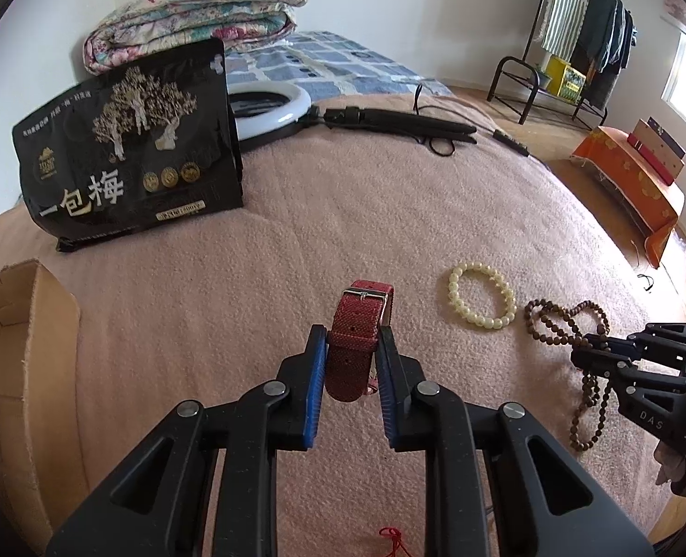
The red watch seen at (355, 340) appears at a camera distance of 113mm.
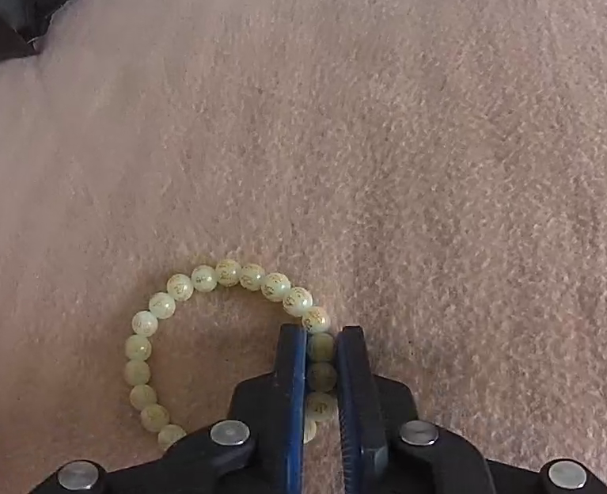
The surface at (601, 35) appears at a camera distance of 162mm.
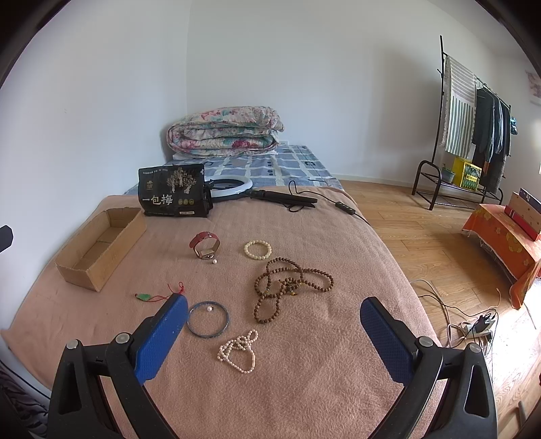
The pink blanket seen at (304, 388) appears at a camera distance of 212mm.
